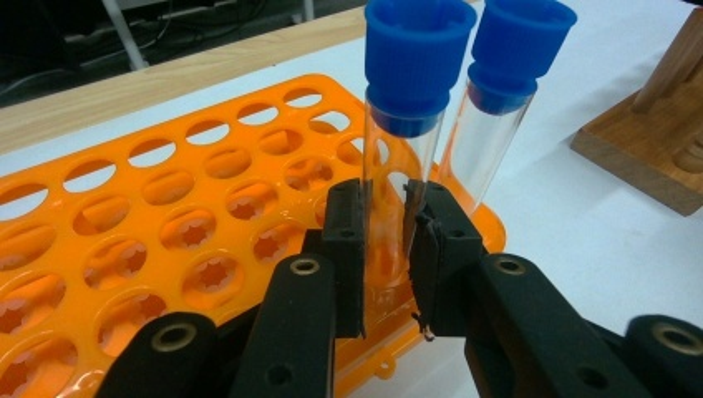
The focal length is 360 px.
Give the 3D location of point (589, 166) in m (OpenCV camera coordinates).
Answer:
(0.136, -0.019, 0.205)

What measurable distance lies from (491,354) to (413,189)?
0.112 ft

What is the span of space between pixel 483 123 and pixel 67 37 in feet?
6.92

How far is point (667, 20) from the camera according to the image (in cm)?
33.2

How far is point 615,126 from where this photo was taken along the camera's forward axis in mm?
205

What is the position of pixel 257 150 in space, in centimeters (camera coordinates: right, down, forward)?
(-3.7, -1.9, 14.1)

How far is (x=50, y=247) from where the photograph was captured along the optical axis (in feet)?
0.36

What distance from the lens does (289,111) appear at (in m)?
0.16

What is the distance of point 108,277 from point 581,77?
31.4cm

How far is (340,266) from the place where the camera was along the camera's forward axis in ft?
0.25

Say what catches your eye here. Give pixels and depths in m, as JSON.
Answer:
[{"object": "orange rack", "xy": [166, 231], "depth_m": 0.116}, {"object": "blue cap", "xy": [412, 68], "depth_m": 0.052}]

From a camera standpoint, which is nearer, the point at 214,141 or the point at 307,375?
the point at 307,375

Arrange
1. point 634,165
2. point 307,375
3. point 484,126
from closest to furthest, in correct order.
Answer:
point 307,375 → point 484,126 → point 634,165

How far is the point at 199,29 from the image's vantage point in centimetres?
171.1

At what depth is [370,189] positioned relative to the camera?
0.07 meters

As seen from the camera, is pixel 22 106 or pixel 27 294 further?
pixel 22 106

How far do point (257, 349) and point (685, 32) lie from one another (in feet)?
0.81

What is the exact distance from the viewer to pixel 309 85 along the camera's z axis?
0.17 metres
